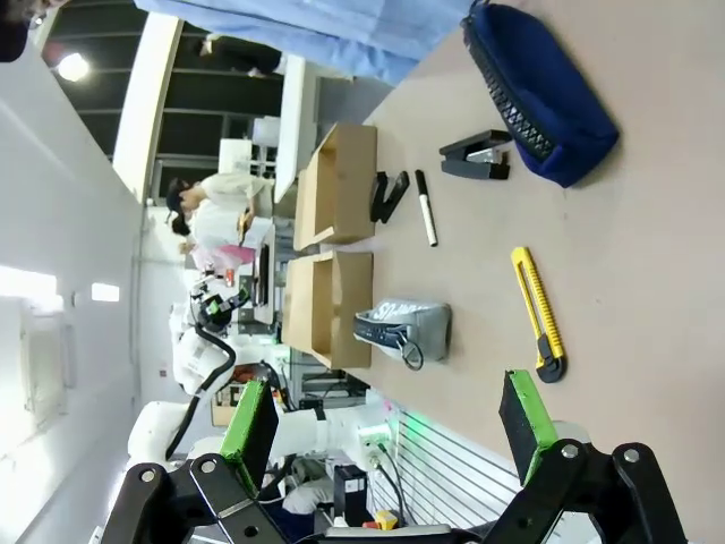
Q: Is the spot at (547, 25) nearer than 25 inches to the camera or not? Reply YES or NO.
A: YES.
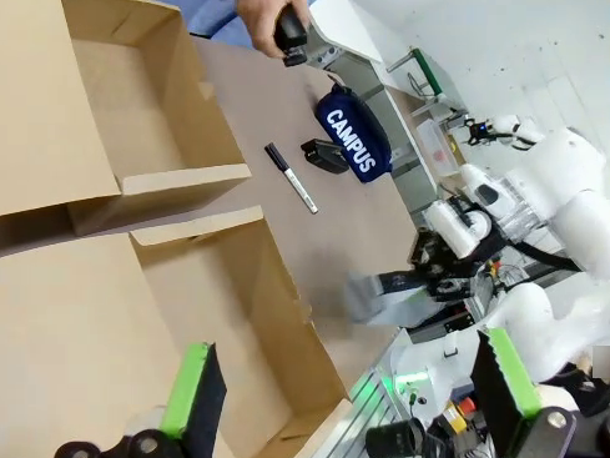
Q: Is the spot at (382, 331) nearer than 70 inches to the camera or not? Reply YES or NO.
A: YES.
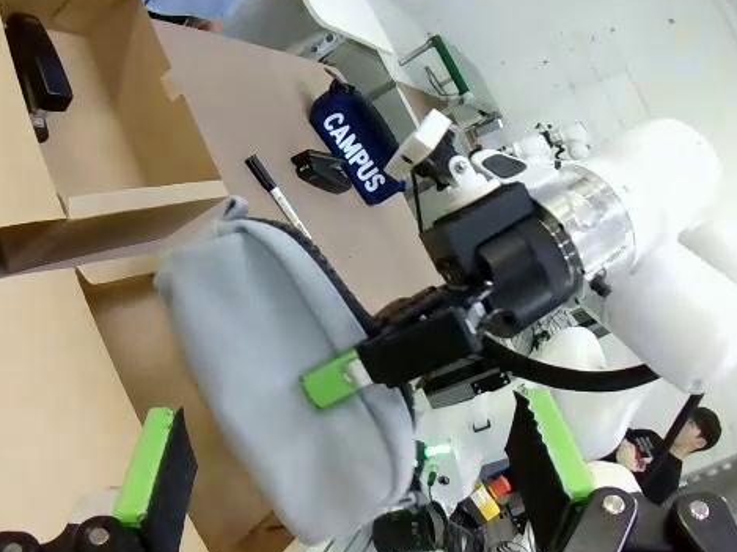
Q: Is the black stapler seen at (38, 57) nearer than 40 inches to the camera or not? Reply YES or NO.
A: YES.
